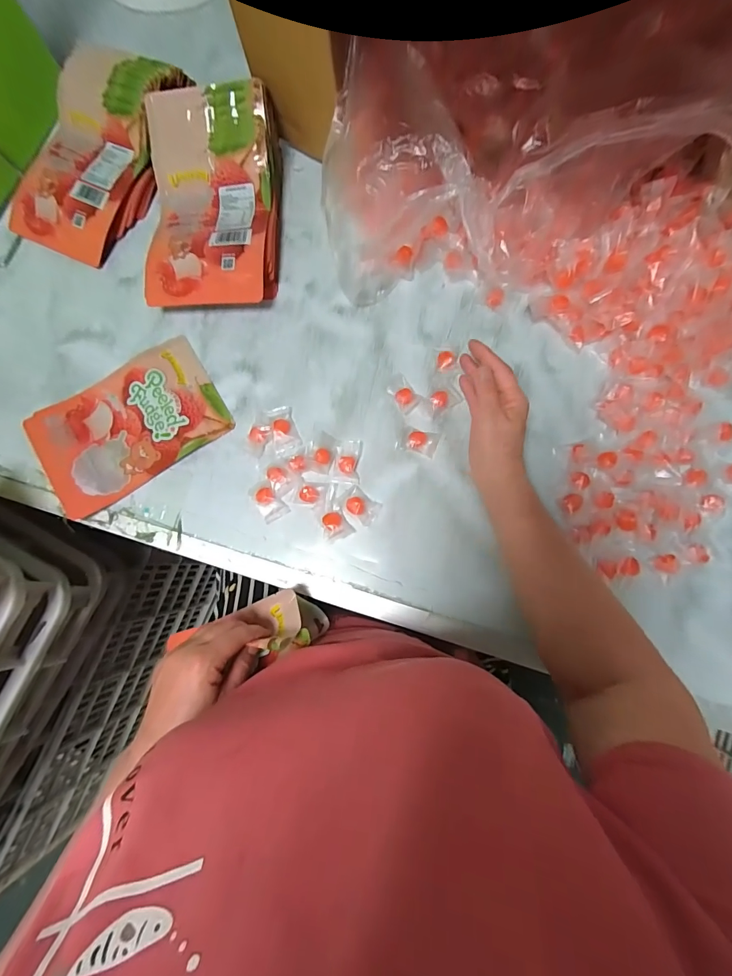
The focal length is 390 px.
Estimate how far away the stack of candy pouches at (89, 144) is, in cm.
54.0
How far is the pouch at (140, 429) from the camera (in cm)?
49.6
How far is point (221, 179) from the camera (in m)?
0.47
